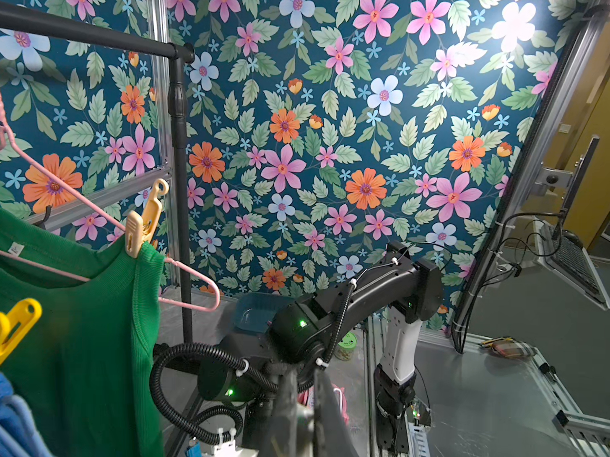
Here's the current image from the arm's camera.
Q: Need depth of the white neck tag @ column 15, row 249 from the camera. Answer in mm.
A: 314 millimeters
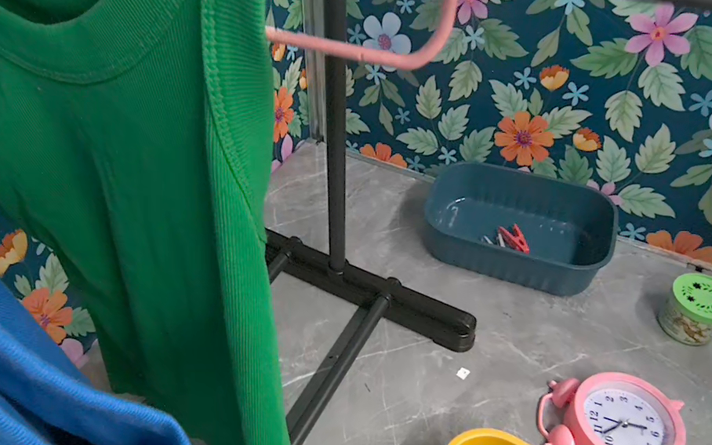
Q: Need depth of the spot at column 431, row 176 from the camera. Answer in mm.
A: 941 millimeters
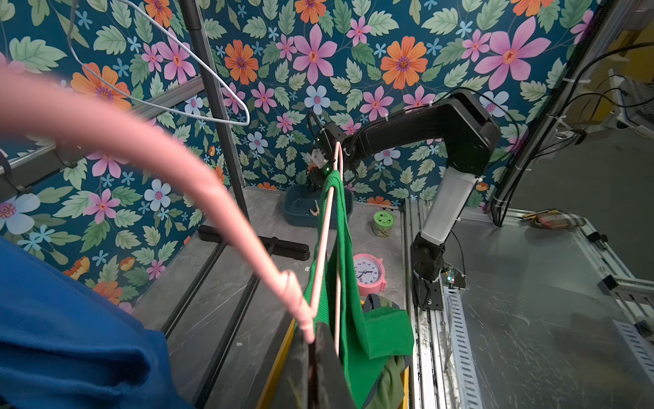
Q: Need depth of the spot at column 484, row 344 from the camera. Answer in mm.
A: 534 millimeters
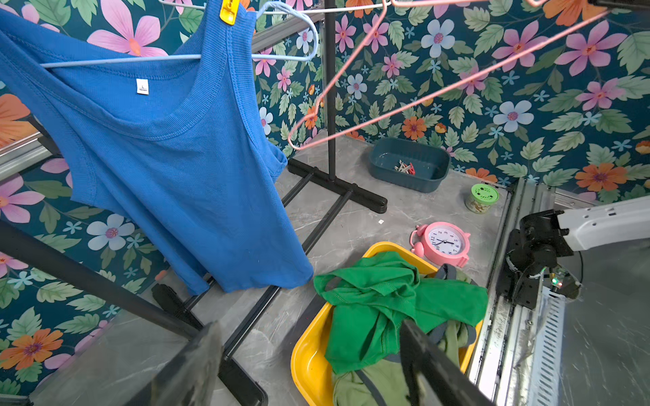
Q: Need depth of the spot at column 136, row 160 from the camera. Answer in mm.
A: 303 millimeters
